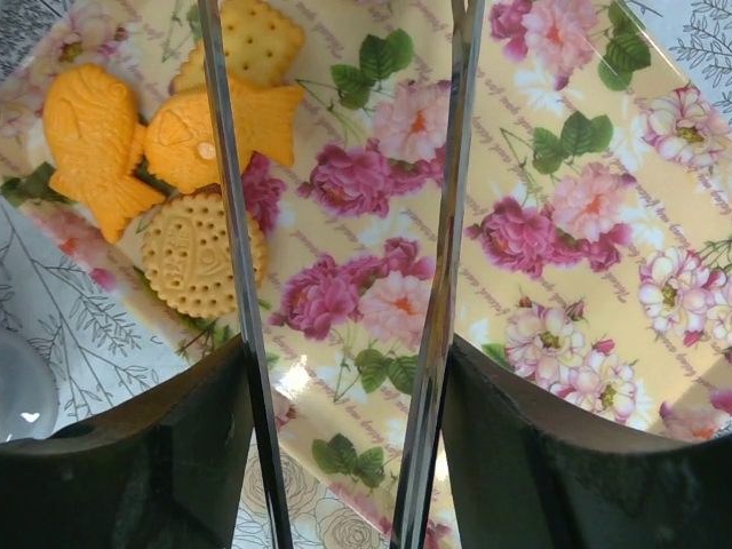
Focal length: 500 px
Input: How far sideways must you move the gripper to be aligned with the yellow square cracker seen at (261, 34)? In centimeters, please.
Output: 3.2 centimeters to the left.
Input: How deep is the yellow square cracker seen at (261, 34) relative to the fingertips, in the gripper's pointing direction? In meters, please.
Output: 0.105 meters.
